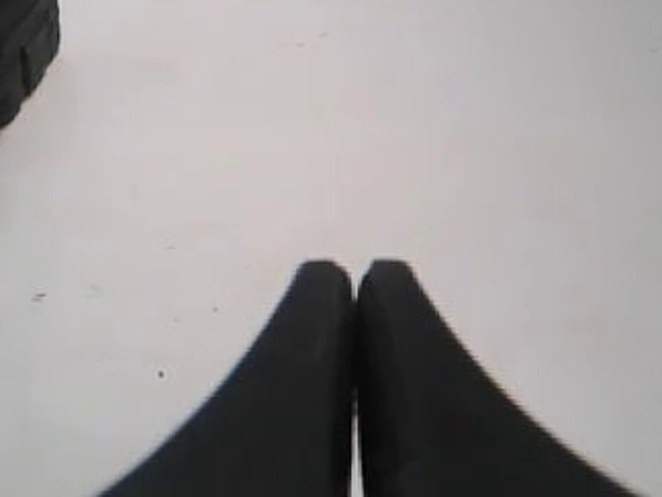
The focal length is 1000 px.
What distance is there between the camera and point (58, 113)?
452 mm

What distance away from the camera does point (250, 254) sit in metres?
0.383

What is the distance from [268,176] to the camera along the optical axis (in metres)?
0.417

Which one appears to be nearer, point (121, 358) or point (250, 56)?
point (121, 358)

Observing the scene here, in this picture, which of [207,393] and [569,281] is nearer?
[207,393]

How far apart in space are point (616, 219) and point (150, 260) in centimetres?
17.9

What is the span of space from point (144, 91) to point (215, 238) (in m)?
0.110

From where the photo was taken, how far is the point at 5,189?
1.362 ft

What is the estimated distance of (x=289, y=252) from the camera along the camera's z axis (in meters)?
0.384

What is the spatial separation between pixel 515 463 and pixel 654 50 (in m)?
0.443

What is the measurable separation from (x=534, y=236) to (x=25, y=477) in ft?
0.646

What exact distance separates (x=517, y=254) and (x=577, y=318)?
3.5 centimetres

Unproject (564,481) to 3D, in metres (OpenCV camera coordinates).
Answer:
(0.016, 0.016, 0.073)

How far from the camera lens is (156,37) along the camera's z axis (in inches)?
19.63

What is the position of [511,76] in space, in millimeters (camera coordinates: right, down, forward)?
(85, -80, 466)

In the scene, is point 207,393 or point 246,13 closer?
point 207,393

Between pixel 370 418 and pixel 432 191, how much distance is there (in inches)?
12.39

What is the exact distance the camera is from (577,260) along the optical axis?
0.378 m

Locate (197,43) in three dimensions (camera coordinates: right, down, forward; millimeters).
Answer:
(-67, -101, 493)

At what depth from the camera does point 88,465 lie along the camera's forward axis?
0.319m

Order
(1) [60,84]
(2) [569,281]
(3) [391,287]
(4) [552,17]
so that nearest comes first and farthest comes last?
(3) [391,287], (2) [569,281], (1) [60,84], (4) [552,17]

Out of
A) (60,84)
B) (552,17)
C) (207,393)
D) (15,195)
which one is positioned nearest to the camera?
(207,393)

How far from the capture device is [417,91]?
460mm
